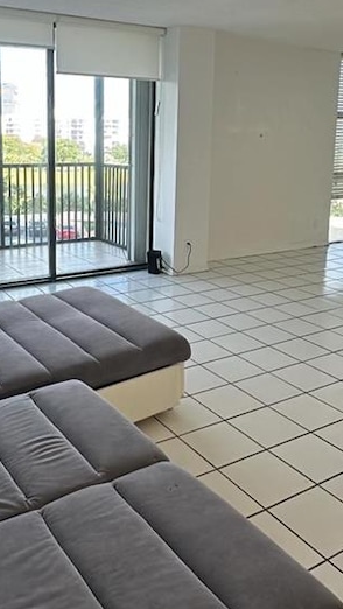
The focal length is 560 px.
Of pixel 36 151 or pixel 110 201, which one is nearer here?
pixel 36 151

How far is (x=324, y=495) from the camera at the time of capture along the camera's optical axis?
241cm

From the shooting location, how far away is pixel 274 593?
1361mm

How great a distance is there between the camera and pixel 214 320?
4.21 meters

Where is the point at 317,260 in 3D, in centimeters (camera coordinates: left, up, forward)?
(-157, 51, 619)

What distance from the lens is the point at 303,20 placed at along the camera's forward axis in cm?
431

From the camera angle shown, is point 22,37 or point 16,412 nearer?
point 16,412

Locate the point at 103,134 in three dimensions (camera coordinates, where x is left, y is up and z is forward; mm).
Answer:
(665, 1665, 5261)

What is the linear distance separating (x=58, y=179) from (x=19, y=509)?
457 centimetres

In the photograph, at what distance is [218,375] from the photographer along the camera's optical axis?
336 centimetres

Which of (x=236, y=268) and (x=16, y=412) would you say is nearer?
(x=16, y=412)

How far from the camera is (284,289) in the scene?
5.05m

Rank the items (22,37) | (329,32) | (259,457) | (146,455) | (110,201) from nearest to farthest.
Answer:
(146,455) → (259,457) → (22,37) → (329,32) → (110,201)

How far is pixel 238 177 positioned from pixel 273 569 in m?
4.81

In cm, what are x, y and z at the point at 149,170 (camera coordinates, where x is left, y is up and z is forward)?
(21, 131, 530)

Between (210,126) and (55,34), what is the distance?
65.6 inches

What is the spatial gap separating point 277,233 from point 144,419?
4038 mm

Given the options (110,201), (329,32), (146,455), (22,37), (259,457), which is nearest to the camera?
(146,455)

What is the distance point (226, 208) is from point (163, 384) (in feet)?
11.2

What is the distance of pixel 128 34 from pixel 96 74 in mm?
477

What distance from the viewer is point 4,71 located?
4422 mm

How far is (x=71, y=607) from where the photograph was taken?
1.29 m

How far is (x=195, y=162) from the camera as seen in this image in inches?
201
